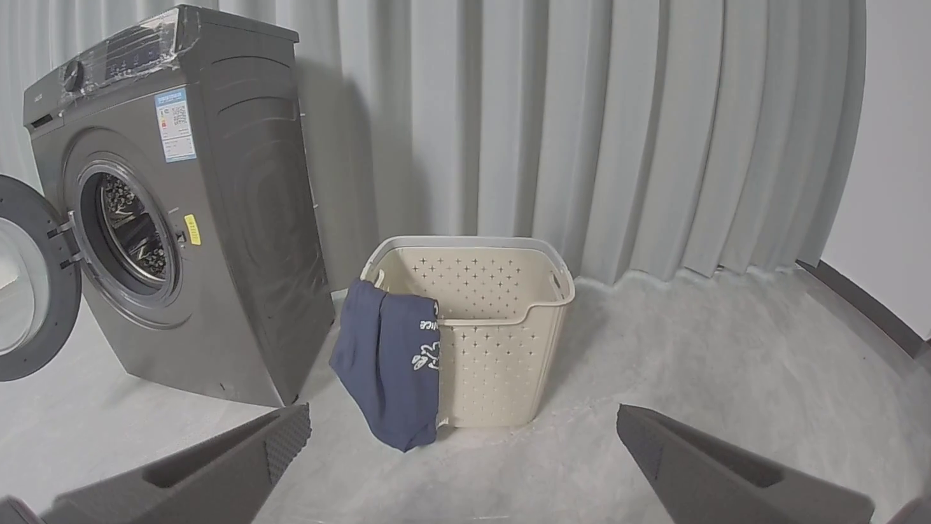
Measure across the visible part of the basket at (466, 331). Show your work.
Real span ≈ 42.3 cm
Opposite edges: (466, 426), (468, 237)
Span in the image = sqrt((468 - 466)^2 + (426 - 237)^2) = 189 px
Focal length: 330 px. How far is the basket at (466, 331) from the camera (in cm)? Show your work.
Distance = focal length * real span / span in the image = 330 * 42.3 / 189 = 73.9 cm
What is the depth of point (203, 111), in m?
0.42
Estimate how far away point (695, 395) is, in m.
0.71
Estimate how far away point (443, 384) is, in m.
0.60
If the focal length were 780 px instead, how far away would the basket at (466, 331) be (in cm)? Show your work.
Distance = focal length * real span / span in the image = 780 * 42.3 / 189 = 174.6 cm
